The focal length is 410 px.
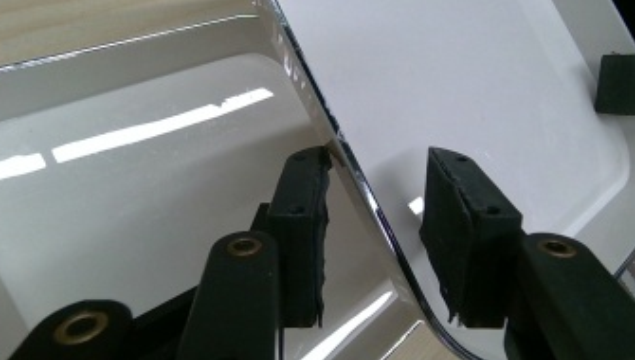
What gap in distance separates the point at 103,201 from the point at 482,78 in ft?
0.494

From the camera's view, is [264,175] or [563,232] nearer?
[563,232]

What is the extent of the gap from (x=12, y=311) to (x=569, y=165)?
0.671 ft

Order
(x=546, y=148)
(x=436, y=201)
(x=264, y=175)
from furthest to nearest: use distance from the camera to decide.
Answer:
1. (x=264, y=175)
2. (x=546, y=148)
3. (x=436, y=201)

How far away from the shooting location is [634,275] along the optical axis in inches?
10.66

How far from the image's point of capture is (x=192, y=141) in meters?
0.180

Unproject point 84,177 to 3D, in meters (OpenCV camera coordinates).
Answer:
(-0.086, -0.001, 0.158)

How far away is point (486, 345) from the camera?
9.7cm

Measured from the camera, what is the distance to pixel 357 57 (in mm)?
127

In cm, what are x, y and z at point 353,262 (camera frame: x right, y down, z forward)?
(1.7, 3.8, 19.0)

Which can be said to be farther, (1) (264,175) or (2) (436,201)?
(1) (264,175)

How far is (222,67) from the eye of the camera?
0.200m

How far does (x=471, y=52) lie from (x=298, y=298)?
12.4cm

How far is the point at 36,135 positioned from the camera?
0.156 metres

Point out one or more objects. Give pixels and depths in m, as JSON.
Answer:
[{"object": "lifted tray", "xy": [452, 57], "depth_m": 0.149}]

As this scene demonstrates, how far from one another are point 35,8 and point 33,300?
0.119 metres

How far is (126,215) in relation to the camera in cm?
15.9

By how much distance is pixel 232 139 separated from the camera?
18.8 cm
